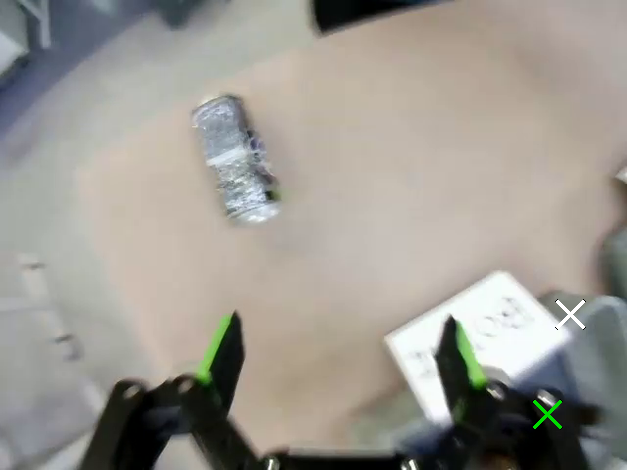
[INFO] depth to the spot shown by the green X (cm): 7.7
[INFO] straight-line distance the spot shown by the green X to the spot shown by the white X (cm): 23.0
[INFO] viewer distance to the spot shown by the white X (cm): 24.6
